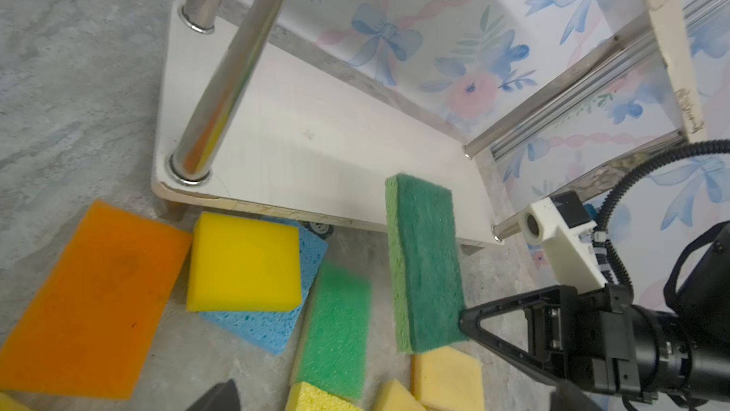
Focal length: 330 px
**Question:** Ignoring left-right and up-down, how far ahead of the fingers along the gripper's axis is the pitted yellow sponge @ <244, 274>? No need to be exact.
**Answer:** 16 centimetres

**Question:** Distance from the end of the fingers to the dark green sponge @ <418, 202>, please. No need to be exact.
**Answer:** 16 centimetres

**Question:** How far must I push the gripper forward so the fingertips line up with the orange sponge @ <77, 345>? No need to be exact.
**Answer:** 8 centimetres

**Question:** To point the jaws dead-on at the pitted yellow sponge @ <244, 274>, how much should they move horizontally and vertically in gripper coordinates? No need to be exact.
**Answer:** left: 12 centimetres; down: 7 centimetres

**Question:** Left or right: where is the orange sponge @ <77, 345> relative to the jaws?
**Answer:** left

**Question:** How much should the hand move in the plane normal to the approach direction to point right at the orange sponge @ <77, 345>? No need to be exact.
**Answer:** left: 19 centimetres; down: 7 centimetres

